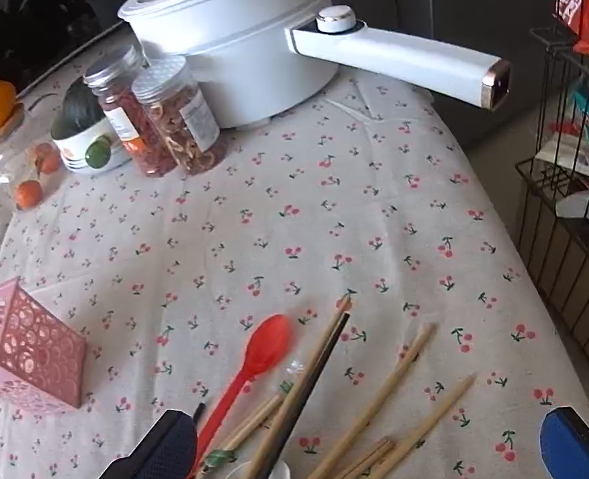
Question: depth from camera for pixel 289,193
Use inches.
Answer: Close to 14.9 in.

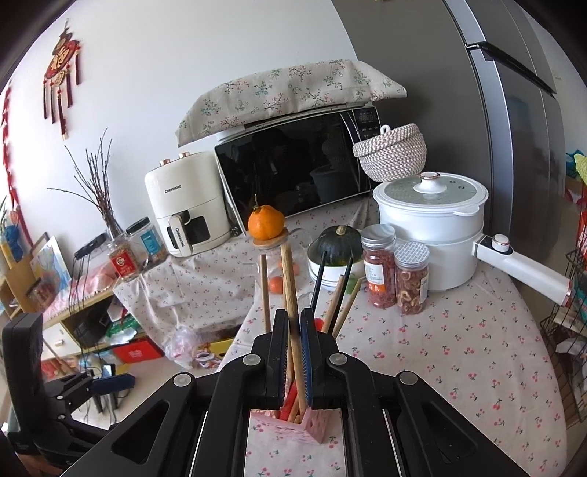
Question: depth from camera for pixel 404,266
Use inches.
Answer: Close to 12.4 in.

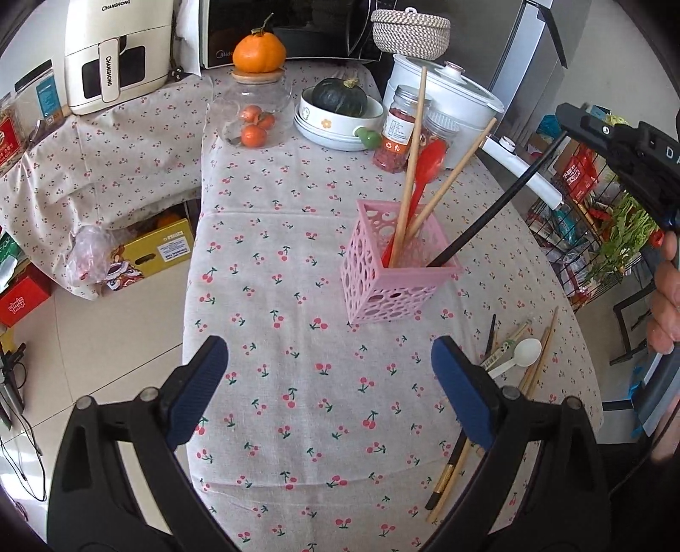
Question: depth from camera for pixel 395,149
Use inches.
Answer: Close to 15.0 in.

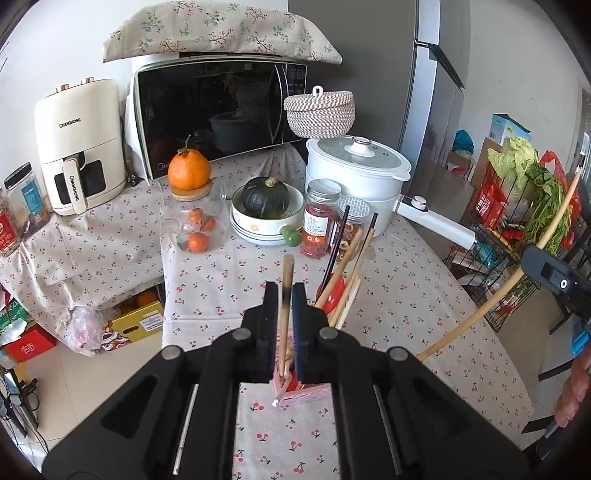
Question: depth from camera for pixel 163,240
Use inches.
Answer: Close to 18.9 in.

